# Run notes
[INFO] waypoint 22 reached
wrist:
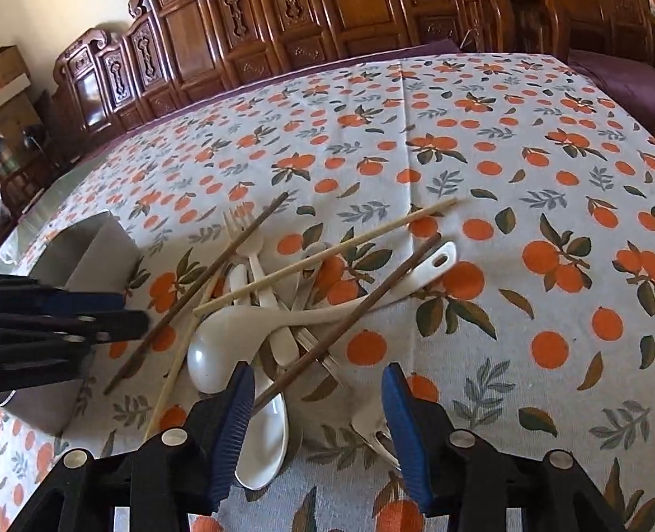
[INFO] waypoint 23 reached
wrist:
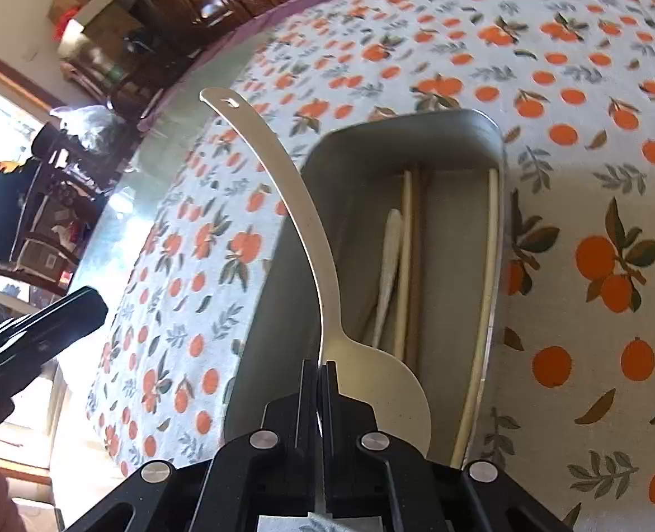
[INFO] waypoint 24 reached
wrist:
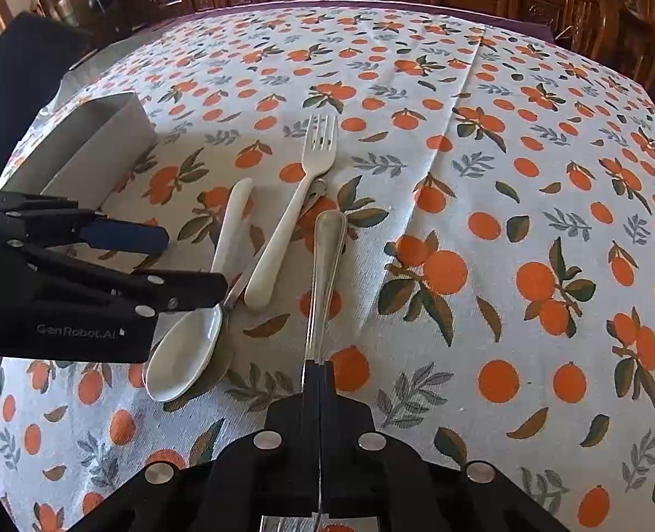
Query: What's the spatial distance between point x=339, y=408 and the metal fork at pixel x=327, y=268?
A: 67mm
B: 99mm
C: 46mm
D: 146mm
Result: B
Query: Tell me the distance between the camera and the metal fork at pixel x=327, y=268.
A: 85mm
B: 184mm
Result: B
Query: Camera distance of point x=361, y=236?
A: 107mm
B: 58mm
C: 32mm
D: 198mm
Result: D
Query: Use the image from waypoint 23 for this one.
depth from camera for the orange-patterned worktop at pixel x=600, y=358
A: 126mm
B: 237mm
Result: A
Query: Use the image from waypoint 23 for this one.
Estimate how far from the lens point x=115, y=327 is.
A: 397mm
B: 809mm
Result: A
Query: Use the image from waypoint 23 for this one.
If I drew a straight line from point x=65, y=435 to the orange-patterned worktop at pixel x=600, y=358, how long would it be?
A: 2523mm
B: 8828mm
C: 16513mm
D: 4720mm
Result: A
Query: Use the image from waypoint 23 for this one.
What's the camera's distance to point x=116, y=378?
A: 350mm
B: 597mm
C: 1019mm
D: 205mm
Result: A
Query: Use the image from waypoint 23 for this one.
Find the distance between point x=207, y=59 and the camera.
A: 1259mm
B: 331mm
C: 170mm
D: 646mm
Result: A
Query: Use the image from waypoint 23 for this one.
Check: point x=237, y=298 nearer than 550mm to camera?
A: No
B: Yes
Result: B
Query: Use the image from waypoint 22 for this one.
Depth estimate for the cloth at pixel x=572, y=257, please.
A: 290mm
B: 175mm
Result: B
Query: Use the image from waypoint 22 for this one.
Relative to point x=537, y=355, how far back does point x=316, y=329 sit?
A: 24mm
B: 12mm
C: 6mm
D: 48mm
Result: D
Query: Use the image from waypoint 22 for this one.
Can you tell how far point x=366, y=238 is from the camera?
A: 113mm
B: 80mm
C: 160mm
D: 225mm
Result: D
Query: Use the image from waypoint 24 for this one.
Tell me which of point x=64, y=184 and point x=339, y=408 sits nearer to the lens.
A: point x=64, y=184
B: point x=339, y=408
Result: B
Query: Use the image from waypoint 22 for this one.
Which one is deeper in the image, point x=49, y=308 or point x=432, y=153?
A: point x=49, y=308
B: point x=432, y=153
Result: B
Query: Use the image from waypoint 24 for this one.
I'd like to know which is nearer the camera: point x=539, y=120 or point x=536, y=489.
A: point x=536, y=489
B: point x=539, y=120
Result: A
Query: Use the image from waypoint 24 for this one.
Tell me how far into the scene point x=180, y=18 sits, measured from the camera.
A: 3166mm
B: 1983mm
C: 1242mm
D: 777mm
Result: C
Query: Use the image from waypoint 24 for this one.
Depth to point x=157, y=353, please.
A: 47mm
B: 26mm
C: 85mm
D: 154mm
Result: D
